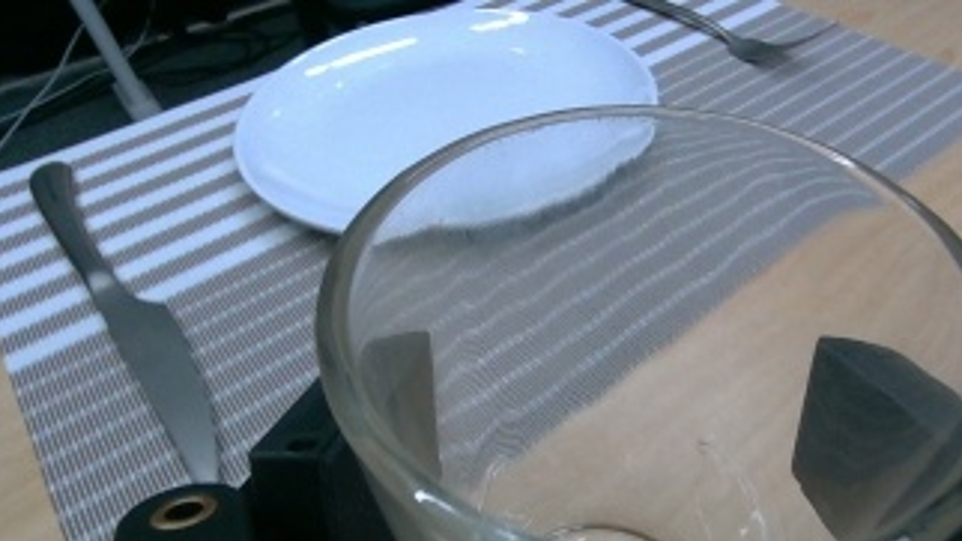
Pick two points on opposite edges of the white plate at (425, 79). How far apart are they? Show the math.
Physical size ~ 19.5 cm
Opposite edges: (244, 173), (592, 30)
Size in pixels = sqrt((592 - 244)**2 + (173 - 30)**2) = 376 px
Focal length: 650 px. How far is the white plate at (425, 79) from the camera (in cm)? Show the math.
Distance from the camera = focal length * physical size / size in pixels = 650 * 19.5 / 376 = 33.7 cm
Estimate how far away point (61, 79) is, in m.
1.367
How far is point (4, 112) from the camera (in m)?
1.337
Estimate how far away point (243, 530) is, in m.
0.065
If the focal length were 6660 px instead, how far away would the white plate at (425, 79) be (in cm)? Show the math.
Distance from the camera = focal length * physical size / size in pixels = 6660 * 19.5 / 376 = 345.4 cm
